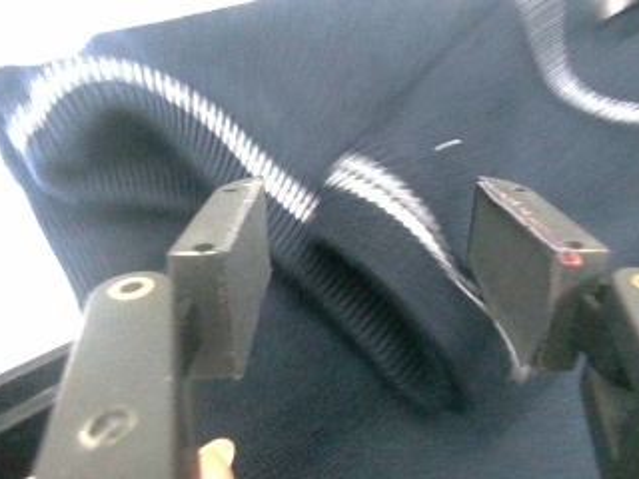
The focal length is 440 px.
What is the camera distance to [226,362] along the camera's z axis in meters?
0.087

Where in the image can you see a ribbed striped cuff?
(394, 290)

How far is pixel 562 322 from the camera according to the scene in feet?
0.265

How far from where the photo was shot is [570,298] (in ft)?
0.258

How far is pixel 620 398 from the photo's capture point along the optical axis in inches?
2.57

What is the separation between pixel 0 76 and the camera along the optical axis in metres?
0.143

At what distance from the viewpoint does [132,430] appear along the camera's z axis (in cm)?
5.2

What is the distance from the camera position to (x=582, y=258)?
0.250 ft

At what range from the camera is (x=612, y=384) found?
68 millimetres
